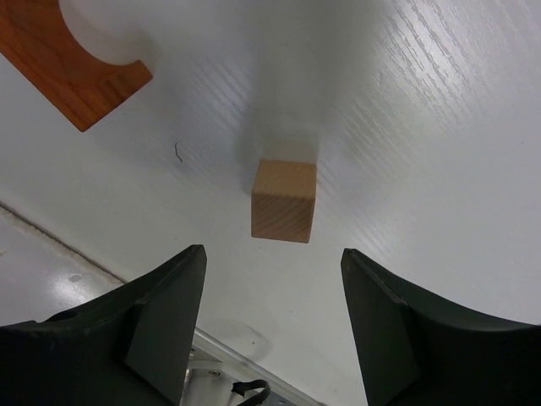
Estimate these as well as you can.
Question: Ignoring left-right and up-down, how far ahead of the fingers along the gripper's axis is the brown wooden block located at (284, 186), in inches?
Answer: 1.1

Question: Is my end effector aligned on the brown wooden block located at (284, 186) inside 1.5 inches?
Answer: Yes

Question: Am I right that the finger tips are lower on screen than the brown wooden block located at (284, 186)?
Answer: Yes

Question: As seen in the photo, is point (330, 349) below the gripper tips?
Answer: Yes

